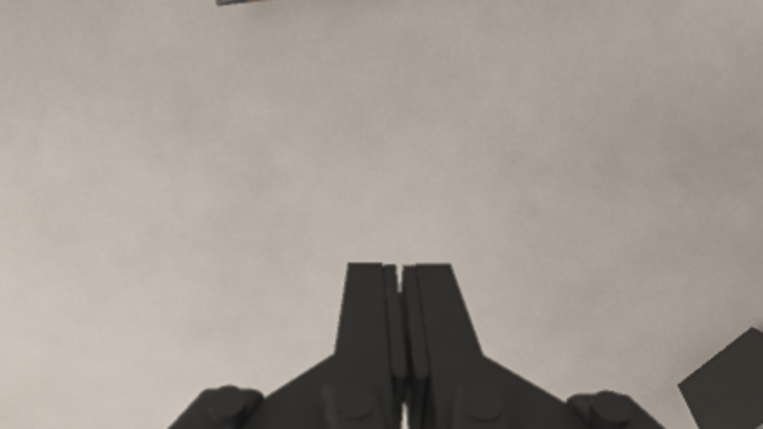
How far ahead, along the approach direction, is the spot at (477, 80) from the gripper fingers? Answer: approximately 53 mm
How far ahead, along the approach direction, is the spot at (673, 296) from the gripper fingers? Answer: approximately 49 mm
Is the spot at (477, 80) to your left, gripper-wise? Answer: no
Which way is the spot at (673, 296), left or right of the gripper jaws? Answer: right
